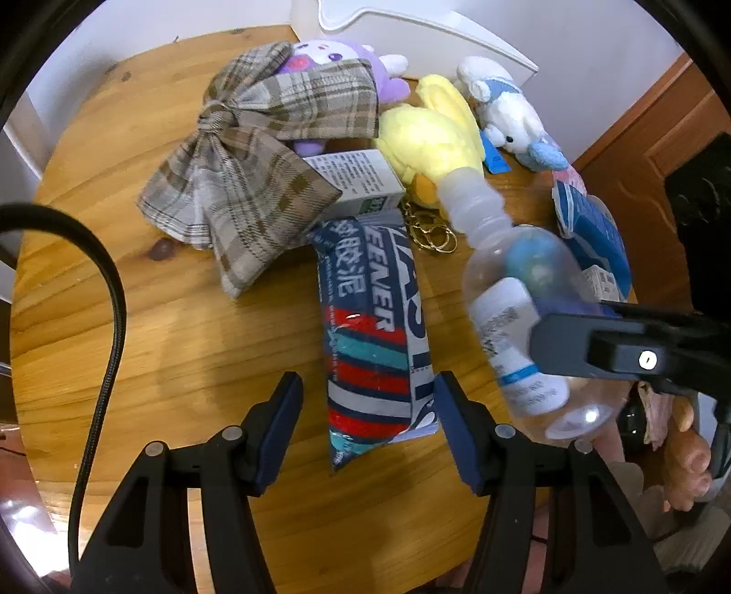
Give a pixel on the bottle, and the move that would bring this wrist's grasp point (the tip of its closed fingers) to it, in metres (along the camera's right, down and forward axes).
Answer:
(516, 311), offset (0.055, -0.033, -0.038)

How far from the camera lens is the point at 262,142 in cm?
11.7

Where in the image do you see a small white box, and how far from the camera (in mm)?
(360, 178), 128 mm

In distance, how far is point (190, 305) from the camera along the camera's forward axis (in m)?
0.12

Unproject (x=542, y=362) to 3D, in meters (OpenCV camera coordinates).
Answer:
(0.061, 0.019, 0.082)

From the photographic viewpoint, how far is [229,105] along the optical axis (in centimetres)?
11.3

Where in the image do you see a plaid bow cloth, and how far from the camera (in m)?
(265, 160), 0.115 m

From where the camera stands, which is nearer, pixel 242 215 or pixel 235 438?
pixel 235 438

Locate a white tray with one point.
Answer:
(411, 32)

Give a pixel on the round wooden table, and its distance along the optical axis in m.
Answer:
(136,320), 0.112 m

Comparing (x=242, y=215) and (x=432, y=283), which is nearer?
(x=242, y=215)

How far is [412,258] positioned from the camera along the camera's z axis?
121mm

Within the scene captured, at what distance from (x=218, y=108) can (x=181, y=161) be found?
0.122 feet

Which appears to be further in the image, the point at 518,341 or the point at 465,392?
the point at 465,392

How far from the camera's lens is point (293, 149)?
12.7 centimetres

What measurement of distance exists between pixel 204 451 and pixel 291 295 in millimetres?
89

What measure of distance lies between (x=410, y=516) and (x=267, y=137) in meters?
0.21

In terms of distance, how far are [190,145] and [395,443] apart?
198 millimetres

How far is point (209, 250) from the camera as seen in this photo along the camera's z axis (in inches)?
5.23

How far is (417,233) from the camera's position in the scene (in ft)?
0.54

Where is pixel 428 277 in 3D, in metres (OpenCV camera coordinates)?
(0.036, -0.017, 0.160)

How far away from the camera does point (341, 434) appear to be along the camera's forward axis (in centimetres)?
9.8
